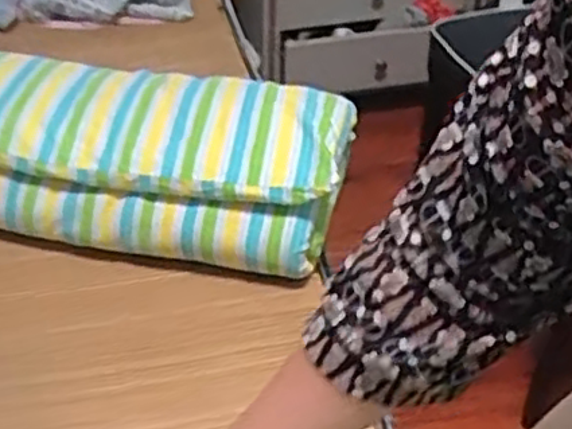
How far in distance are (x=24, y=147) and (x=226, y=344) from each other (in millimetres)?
304

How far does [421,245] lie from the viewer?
42.9 cm

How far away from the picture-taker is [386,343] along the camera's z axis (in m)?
0.44

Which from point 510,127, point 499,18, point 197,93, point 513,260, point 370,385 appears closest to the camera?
point 510,127

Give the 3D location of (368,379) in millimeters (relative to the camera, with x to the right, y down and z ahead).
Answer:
(44, 90, 457)

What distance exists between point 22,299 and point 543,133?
0.67 m

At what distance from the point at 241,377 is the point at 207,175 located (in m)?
0.21

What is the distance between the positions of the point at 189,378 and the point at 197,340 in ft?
0.16

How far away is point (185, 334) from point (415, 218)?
47.6 centimetres

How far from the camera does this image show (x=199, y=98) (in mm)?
937

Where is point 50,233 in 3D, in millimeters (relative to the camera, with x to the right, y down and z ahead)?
(-267, 21, 934)

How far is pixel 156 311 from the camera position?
2.908 ft

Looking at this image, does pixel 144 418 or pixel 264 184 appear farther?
pixel 264 184

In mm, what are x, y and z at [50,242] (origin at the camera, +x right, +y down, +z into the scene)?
(-268, 32, 938)

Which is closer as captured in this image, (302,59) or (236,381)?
(236,381)

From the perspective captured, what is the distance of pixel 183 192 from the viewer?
870 millimetres

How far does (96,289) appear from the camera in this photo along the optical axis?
0.90 metres

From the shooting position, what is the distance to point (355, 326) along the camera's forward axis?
17.75 inches

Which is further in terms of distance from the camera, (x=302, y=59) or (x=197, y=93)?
(x=302, y=59)

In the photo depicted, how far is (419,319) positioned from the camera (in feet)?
1.45

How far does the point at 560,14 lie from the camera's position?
1.057ft

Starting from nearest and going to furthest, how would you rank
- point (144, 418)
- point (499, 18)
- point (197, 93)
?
point (144, 418)
point (197, 93)
point (499, 18)

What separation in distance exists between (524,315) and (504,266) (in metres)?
0.04
